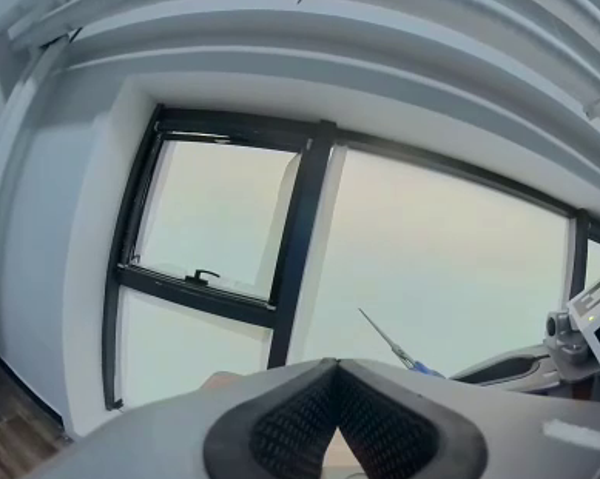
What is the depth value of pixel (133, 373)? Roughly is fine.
104 cm
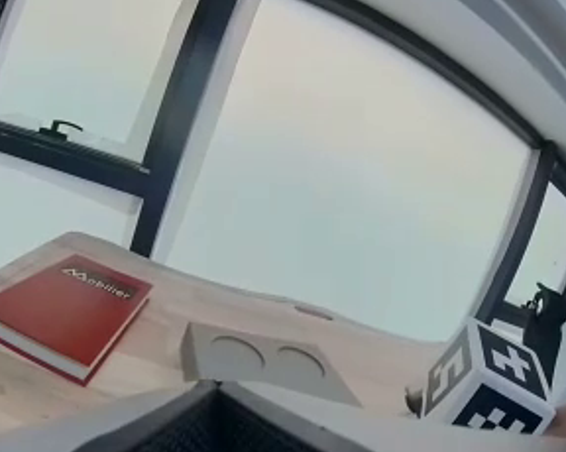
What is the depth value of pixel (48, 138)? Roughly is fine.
81 cm
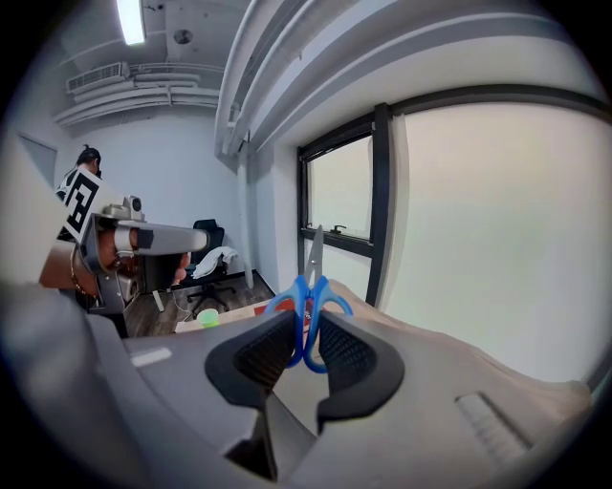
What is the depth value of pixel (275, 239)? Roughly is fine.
141 cm
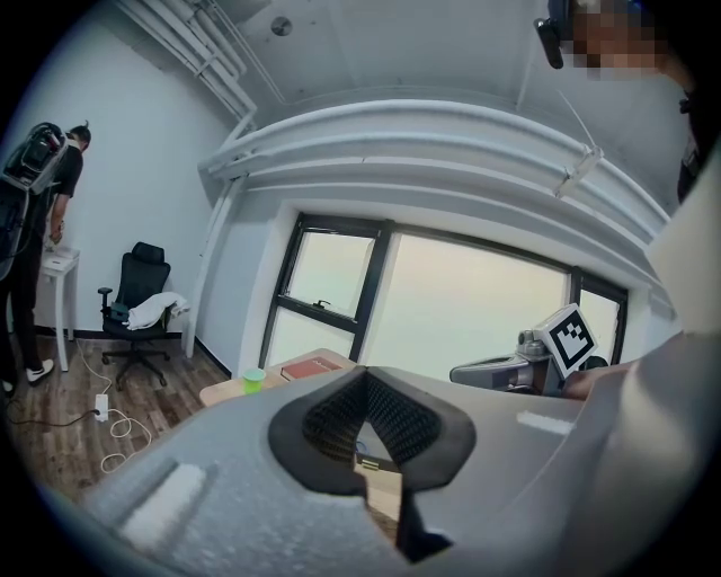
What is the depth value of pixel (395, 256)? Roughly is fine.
134 cm
